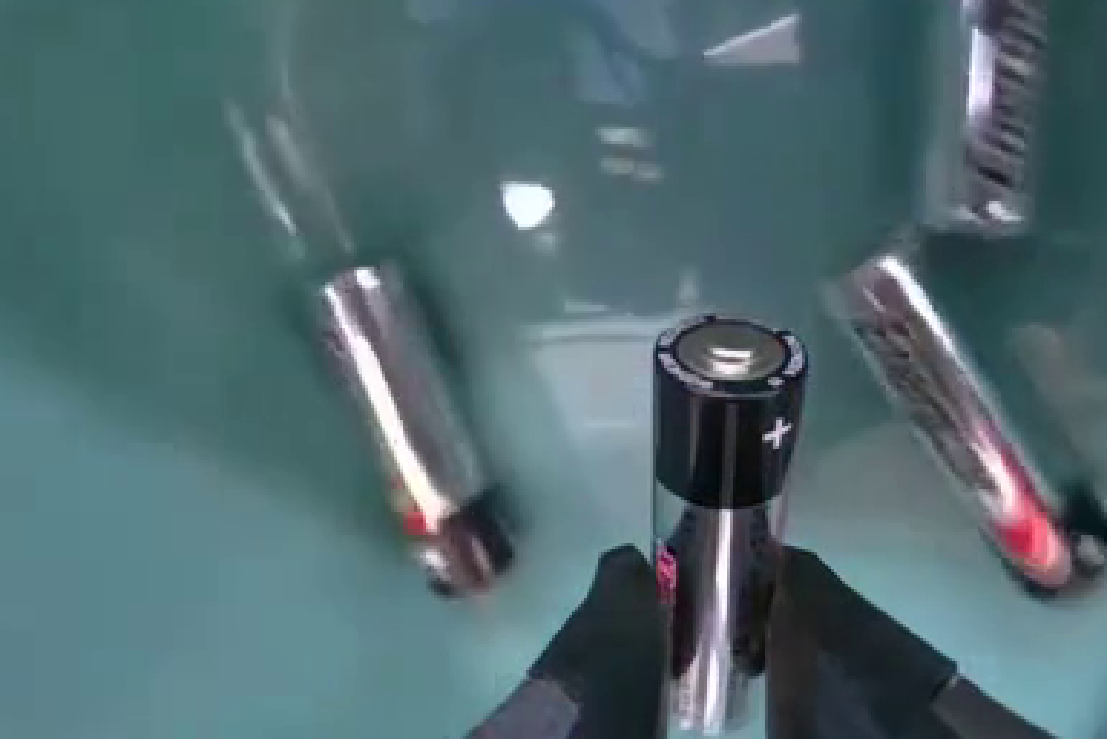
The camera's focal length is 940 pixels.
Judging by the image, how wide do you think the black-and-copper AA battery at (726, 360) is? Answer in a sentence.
The black-and-copper AA battery at (726, 360) has a width of 1.2 centimetres.
